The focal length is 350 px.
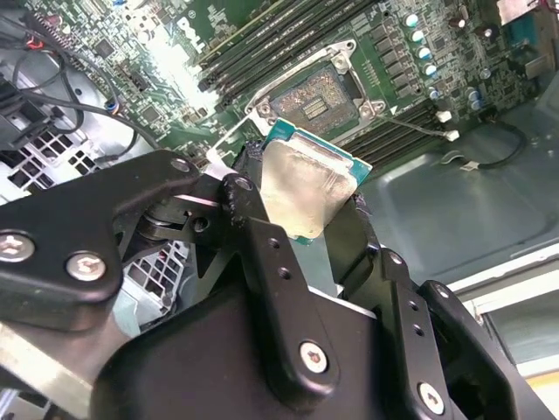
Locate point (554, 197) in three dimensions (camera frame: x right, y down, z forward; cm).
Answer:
(17.4, -0.7, 21.5)

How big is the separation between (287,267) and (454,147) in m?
0.27

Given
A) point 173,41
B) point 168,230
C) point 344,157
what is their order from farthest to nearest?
point 173,41 > point 344,157 > point 168,230

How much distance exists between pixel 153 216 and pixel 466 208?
0.755 ft

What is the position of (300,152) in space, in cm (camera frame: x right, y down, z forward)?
(0.9, -2.2, 13.8)

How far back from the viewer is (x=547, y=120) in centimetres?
23.4

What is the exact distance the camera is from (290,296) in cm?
7.3

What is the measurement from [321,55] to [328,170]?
16.2 cm

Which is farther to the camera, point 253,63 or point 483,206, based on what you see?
point 253,63

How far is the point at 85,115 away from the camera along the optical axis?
1.027ft

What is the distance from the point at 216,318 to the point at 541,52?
29.9 cm

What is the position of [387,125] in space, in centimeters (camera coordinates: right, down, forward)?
(9.4, -7.1, 29.8)

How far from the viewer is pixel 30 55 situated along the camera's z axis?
27.5 centimetres

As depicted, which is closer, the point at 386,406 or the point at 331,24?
the point at 386,406

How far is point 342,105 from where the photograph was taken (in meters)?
0.29

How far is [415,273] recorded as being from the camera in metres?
0.23

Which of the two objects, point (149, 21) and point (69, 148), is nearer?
point (149, 21)

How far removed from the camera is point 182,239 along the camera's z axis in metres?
0.10

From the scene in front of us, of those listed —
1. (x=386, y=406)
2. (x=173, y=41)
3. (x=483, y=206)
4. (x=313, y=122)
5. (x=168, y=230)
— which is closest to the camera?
(x=386, y=406)

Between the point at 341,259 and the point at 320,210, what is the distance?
27mm

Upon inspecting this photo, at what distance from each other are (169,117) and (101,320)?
0.27 meters

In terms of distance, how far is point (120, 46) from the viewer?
0.27 meters

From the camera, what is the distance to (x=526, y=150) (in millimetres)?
252
